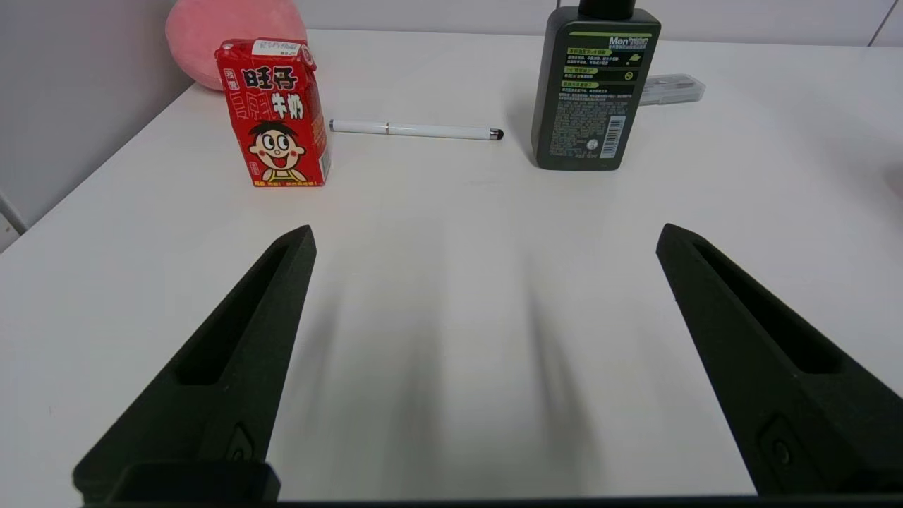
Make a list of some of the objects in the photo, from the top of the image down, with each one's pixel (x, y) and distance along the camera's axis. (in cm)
1. pink plush toy: [195, 29], 37.2 cm
2. dark green bottle: [597, 58], 27.6 cm
3. red milk carton: [270, 89], 26.3 cm
4. white stylus pen: [336, 125], 37.0 cm

